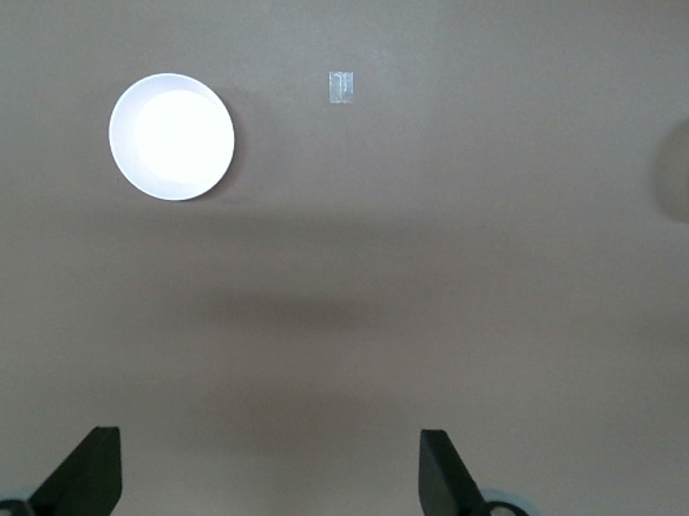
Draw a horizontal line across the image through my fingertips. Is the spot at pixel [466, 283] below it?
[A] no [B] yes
A
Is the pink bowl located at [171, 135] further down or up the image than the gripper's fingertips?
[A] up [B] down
A
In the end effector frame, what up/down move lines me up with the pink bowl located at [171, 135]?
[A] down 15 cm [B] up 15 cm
B
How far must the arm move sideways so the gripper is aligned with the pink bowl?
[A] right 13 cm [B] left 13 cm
B
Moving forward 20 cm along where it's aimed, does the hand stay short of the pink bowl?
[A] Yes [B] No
A
